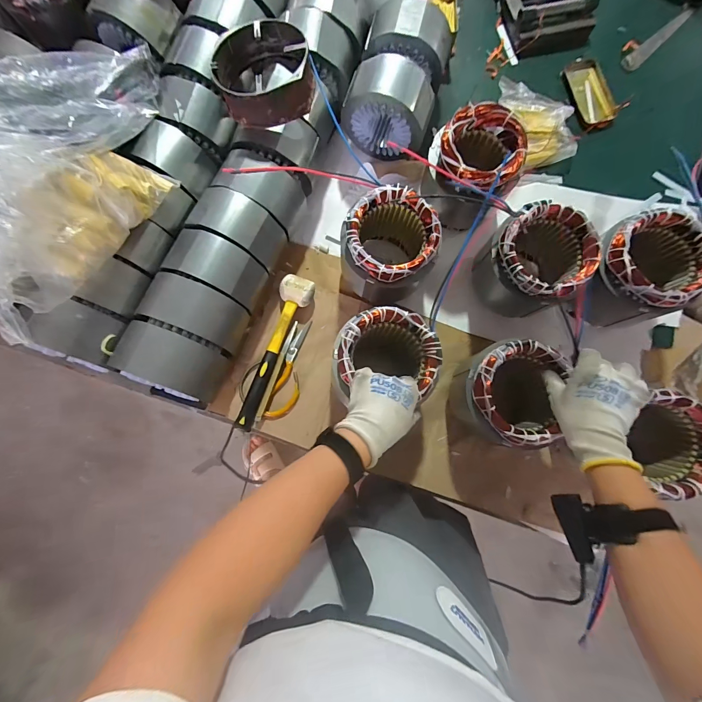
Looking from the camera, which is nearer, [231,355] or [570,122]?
[231,355]

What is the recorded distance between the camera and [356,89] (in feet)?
1.86

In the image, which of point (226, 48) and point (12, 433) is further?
point (12, 433)

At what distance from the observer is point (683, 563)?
0.989 feet

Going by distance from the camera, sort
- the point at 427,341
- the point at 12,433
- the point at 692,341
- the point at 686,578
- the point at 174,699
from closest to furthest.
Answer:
the point at 174,699
the point at 686,578
the point at 427,341
the point at 692,341
the point at 12,433

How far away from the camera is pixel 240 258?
514mm

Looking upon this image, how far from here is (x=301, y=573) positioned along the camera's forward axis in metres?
0.36

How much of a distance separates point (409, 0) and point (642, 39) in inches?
21.37

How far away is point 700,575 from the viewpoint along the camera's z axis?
0.29 metres

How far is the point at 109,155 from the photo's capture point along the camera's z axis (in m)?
0.47

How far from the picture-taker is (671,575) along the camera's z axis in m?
0.30

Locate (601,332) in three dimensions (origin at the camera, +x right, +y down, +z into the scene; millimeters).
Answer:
(444, -33, 593)

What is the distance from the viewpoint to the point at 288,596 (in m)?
0.33

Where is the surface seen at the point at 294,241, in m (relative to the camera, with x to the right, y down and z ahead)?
(-0.112, -0.219, 0.668)

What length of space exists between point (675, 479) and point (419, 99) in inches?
27.06

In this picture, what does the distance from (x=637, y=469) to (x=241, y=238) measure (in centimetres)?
58.9

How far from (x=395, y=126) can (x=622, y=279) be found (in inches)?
17.31

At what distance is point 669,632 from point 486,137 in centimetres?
65.0

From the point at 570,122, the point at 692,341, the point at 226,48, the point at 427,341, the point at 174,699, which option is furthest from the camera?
the point at 692,341

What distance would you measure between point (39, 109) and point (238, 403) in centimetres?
45.8

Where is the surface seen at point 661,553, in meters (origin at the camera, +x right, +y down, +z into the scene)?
(0.289, 0.189, 0.311)

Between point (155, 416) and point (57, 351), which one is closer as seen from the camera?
point (57, 351)

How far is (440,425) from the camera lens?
596 mm
